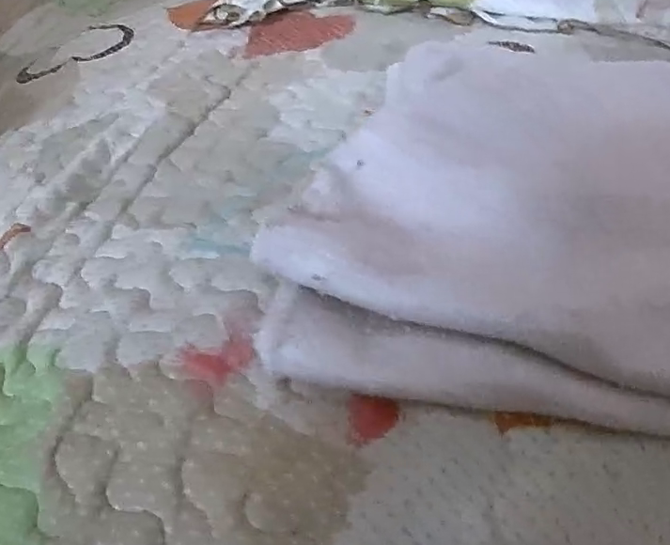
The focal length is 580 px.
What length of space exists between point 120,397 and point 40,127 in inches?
10.21

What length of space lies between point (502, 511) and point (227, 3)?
45.3cm

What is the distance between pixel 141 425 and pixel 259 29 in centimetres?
35.8

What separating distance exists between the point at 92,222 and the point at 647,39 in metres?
0.43

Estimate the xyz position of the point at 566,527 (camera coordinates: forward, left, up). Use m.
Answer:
(0.131, -0.060, -0.065)

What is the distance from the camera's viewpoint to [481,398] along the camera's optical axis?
159mm

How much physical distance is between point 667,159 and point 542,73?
7.3 centimetres

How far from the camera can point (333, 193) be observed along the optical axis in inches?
7.80

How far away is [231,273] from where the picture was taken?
22.3cm

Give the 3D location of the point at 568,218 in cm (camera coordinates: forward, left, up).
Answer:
(17.2, -7.2, 2.0)

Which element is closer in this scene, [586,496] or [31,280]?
[586,496]

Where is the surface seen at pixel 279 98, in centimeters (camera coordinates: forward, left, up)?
(34.6, 3.6, 10.9)

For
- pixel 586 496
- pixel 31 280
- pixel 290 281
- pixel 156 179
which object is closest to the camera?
pixel 586 496

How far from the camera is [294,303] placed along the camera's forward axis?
0.574 ft

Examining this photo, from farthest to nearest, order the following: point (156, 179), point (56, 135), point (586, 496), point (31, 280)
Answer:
1. point (56, 135)
2. point (156, 179)
3. point (31, 280)
4. point (586, 496)

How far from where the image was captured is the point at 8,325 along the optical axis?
0.673 ft

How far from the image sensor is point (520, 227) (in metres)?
0.17

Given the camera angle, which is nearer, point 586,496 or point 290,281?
point 586,496

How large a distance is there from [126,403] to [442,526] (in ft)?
0.34

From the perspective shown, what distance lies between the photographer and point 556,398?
152 mm

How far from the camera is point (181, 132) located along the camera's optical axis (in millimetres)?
319

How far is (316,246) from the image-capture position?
0.572 ft
